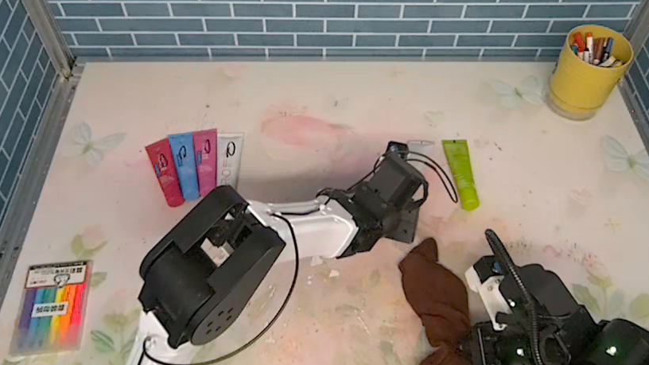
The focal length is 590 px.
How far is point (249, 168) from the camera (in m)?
1.07
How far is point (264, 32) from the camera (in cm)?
122.8
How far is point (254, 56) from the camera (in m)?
1.26
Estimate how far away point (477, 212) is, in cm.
100.0
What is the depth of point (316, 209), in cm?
68.0
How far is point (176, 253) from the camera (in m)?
0.56
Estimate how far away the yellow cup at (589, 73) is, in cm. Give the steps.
True span ≈ 18.6 cm
Edges: (573, 121), (605, 25)
Span in the image = sqrt((605 - 573)^2 + (121 - 25)^2) = 101 px
Distance from the camera = focal length * true span / span in the image = 590 * 18.6 / 101 = 108.7 cm
